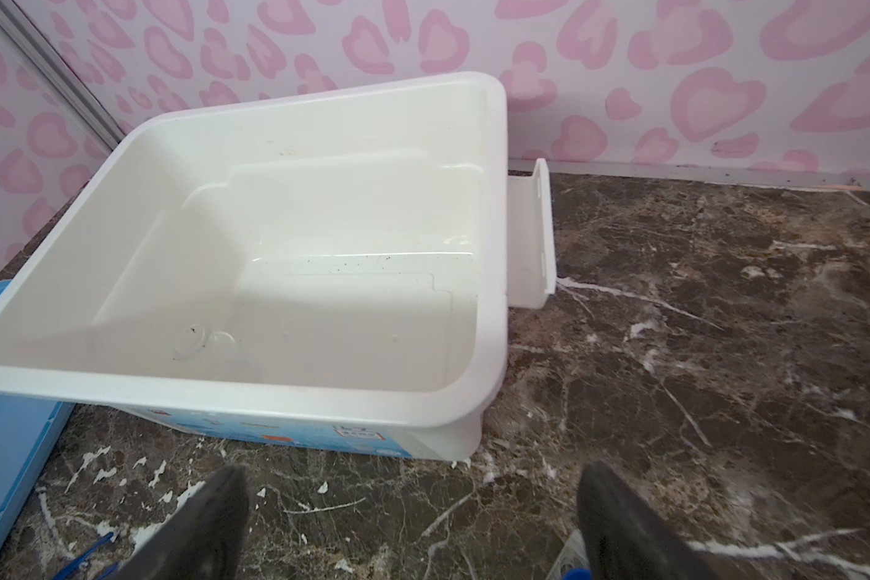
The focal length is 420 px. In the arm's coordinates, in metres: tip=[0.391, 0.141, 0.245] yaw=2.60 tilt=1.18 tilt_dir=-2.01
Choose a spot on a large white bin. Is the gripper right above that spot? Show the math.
Large white bin: at (261, 289)
Where the gripper would land: (489, 573)
Offset right in the image: about -0.214 m
Offset up in the image: about 0.240 m
Image right, in the arm's axes = (cos(yaw), sin(yaw)) = (cos(2.60), sin(2.60)) = (-0.857, 0.516)
Image up, in the arm's axes = (-sin(yaw), cos(yaw)) = (-0.516, -0.857)
Move = offset right * image right + offset up * image up = -0.214 * (-0.857, 0.516) + 0.240 * (-0.516, -0.857) = (0.060, -0.316) m
Goal = tip + move = (0.391, 0.141) + (0.060, -0.316) = (0.451, -0.175) m
Length of the move = sqrt(0.060^2 + (-0.316)^2) = 0.322 m
Lined up (within 0.02 m)? 0.322 >= 0.02, so no
